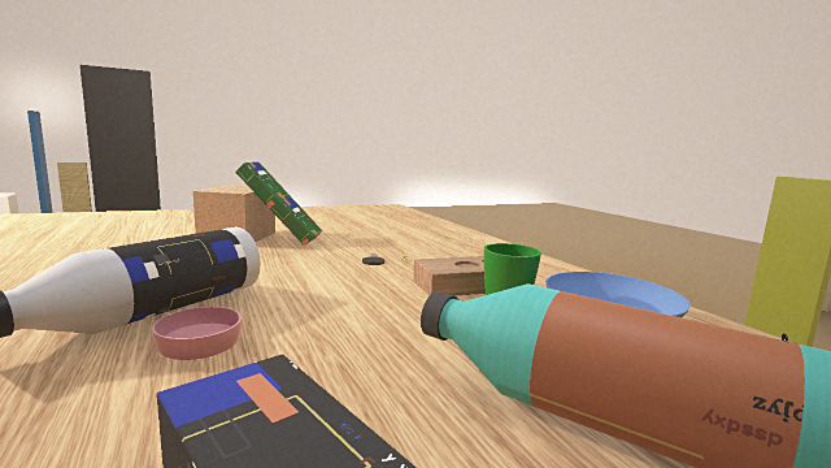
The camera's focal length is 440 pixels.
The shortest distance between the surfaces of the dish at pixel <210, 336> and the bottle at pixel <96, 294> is 2 cm.
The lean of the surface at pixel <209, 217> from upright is 0°.
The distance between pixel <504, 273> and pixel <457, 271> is 6 cm.
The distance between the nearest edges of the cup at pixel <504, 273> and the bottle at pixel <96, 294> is 21 cm.
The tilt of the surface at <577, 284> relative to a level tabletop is 55°.
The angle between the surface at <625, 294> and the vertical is 40°.
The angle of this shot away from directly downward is 78°.
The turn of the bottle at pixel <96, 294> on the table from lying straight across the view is 59°.
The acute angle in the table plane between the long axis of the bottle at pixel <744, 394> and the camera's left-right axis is 34°.
